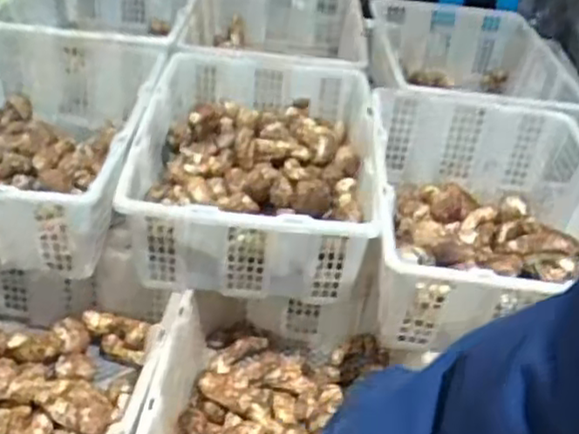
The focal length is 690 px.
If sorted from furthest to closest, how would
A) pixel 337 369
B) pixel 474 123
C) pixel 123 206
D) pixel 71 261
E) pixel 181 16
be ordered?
pixel 181 16
pixel 474 123
pixel 337 369
pixel 71 261
pixel 123 206

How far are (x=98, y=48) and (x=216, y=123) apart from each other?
294mm

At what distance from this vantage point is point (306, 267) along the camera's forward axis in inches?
37.02

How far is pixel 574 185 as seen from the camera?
1079mm

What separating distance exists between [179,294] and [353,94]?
1.956 ft

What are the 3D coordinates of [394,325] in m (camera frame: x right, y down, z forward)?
(0.137, 0.141, 0.901)

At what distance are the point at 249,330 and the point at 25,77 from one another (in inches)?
24.36

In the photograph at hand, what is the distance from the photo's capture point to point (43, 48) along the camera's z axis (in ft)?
4.110

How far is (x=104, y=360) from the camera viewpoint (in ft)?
3.546

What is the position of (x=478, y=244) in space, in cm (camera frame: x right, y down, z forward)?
(28.9, 4.2, 105.9)

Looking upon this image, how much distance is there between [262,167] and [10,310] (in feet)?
1.538

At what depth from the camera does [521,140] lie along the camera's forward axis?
121.2 cm

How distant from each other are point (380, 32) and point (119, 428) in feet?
4.166

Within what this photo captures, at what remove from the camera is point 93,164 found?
1132 millimetres

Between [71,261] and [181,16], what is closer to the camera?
[71,261]

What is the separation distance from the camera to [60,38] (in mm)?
1258

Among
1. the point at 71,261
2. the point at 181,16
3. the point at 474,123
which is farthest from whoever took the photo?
the point at 181,16

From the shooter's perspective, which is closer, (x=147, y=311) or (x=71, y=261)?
(x=71, y=261)

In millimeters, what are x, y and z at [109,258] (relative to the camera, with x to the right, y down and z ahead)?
(-273, 63, 1053)

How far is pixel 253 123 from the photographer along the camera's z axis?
1073 millimetres

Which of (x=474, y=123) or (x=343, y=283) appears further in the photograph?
(x=474, y=123)

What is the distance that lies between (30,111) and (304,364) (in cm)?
67.2

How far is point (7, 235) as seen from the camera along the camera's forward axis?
930 millimetres
